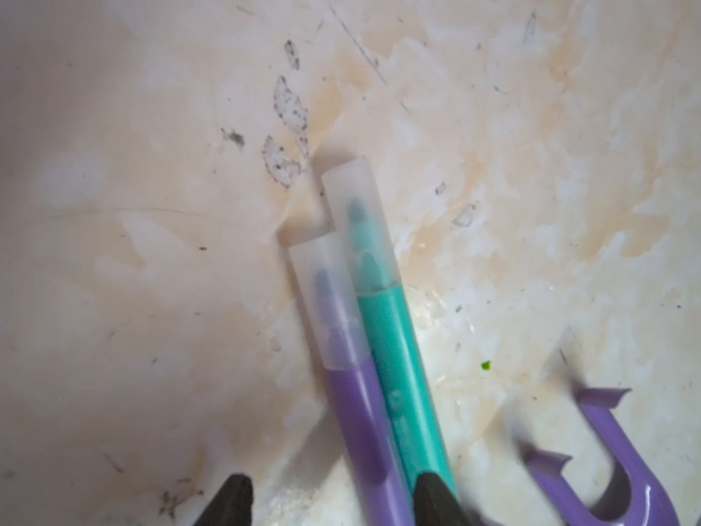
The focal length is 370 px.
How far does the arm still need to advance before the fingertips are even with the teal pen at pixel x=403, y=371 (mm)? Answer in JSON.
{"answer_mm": 26}

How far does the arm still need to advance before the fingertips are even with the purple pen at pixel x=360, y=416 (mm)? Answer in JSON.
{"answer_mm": 19}

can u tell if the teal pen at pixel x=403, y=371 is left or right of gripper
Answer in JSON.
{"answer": "right"}

